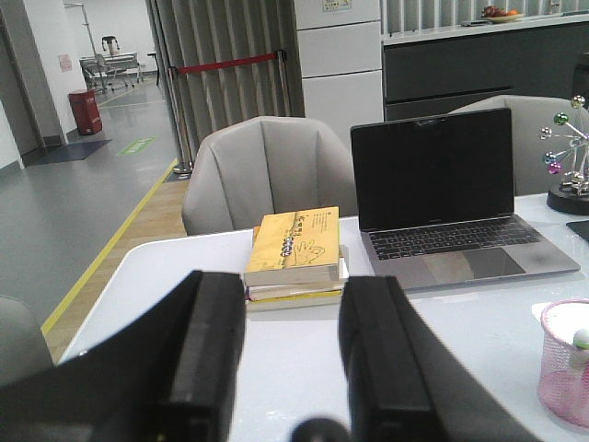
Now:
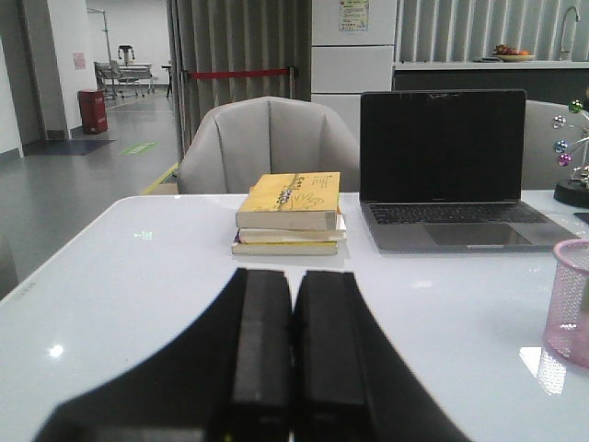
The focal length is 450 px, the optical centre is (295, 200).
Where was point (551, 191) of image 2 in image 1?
[544, 196]
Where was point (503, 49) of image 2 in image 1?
[492, 10]
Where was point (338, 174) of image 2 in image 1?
[336, 210]
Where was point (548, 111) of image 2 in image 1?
[537, 107]
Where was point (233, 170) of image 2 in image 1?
[234, 197]
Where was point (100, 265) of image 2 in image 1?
hidden
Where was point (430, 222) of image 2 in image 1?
[428, 252]
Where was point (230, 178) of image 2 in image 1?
[233, 204]
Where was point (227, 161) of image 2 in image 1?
[228, 188]
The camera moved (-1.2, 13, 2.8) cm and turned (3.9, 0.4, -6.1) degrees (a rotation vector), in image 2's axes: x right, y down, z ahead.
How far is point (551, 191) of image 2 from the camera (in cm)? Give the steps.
Same point in image 1: (544, 196)
Lens distortion: small
Without the rotation = (544, 196) rotated by (-3.9, -0.4, 6.1) degrees = (538, 253)
Shift in y = 253 - 191 = 62 px
Pixels from centre = 253 - 200 = 53 px
Depth = (focal length · move down - pixels from centre · move ahead) / shift = (450 · 13 - 53 · 2.8) / 62 = (5850 - 148.4) / 62 = 5701.6 / 62 = 92.0 cm
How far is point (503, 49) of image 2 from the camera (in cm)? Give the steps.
Same point in image 1: (492, 10)
Lens distortion: small
Without the rotation = (492, 10) rotated by (-3.9, -0.4, 6.1) degrees = (501, 67)
Shift in y = 67 - 49 = 18 px
Pixels from centre = 67 - 200 = -133 px
Depth = (focal length · move down - pixels from centre · move ahead) / shift = (450 · 13 - (-133) · 2.8) / 18 = (5850 - (-372.4)) / 18 = 6222.4 / 18 = 345.7 cm
